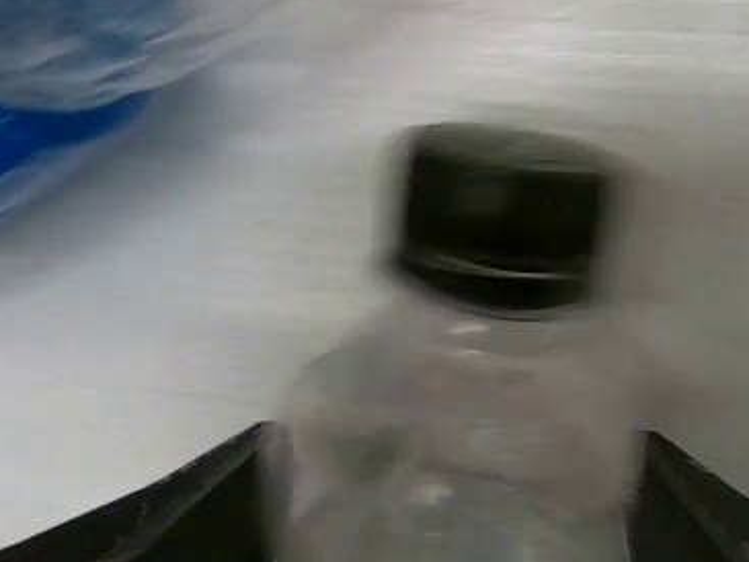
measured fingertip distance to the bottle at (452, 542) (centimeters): 4
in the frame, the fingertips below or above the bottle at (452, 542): above
